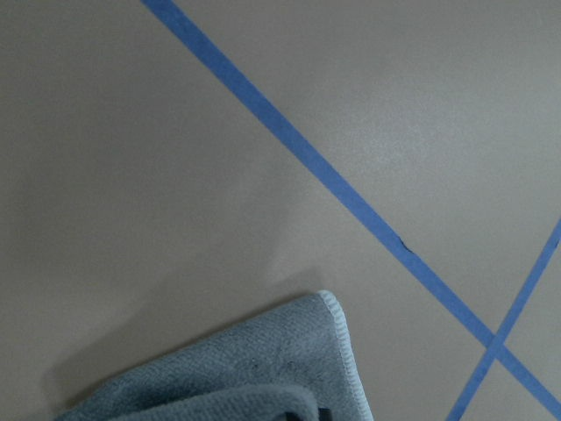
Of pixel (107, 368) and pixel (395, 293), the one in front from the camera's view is pixel (107, 368).
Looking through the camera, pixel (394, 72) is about 0.224 m away.
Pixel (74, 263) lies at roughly 0.169 m from the camera.
